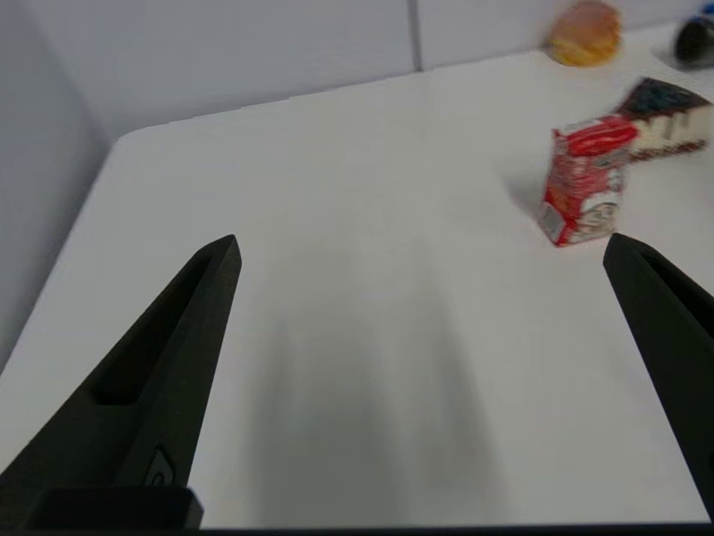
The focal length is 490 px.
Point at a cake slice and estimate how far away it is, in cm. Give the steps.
Pixel: (667, 112)
Edges: (659, 80), (673, 154)
Size in pixels = √((673 − 659)² + (154 − 80)²) = 75 px
Real size ≈ 6.2 cm
Depth = focal length × real size ÷ size in pixels = 490 × 6.2 ÷ 75 = 40.5 cm
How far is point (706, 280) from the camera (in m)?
0.316
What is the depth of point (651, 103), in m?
0.390
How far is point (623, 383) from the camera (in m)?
0.272
